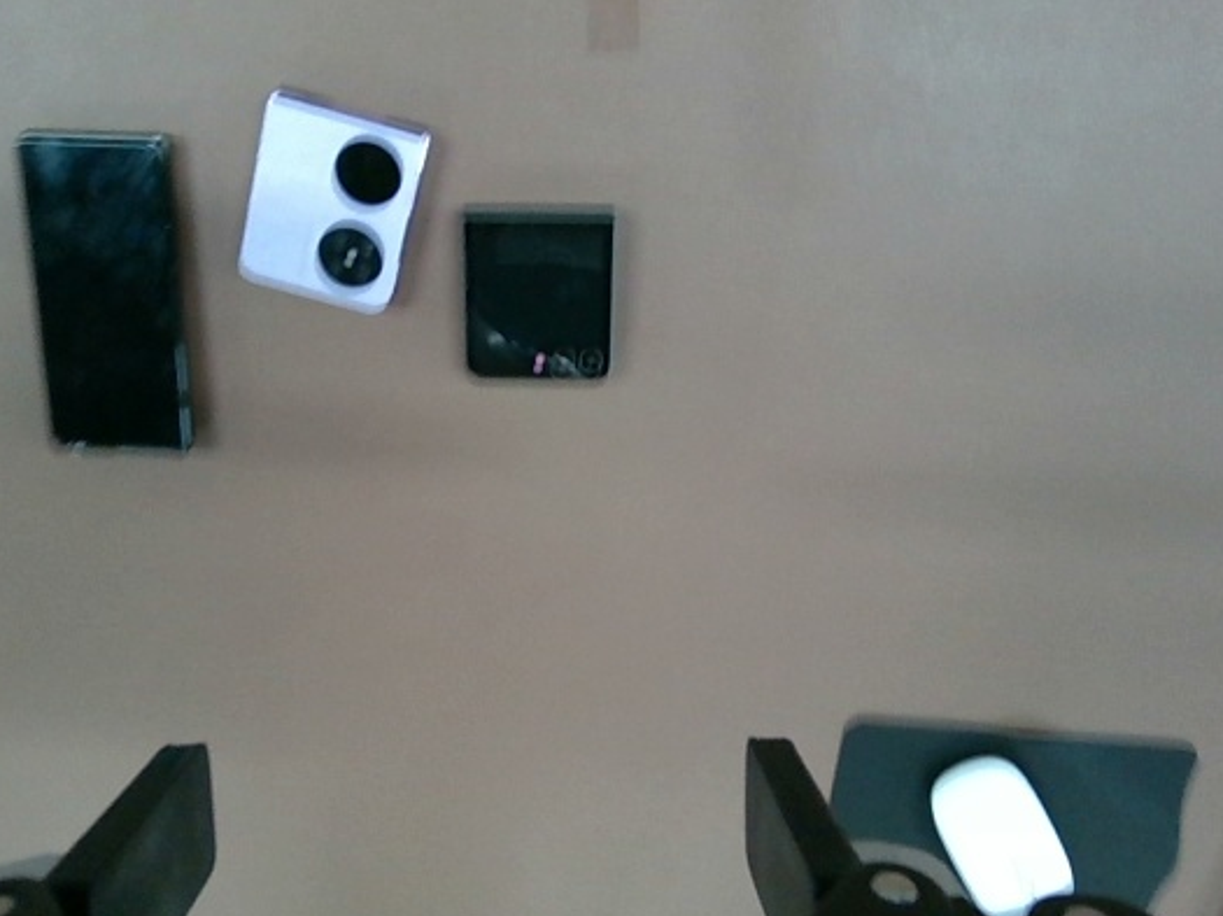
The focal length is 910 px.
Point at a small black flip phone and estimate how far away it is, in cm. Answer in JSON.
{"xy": [539, 292], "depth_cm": 43.7}
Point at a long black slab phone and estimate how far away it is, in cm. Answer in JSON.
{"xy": [110, 287], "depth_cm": 44.0}
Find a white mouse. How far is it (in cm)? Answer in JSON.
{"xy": [998, 835], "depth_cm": 50.8}
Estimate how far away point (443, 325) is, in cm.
45.1
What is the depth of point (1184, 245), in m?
0.428
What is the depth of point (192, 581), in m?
0.495
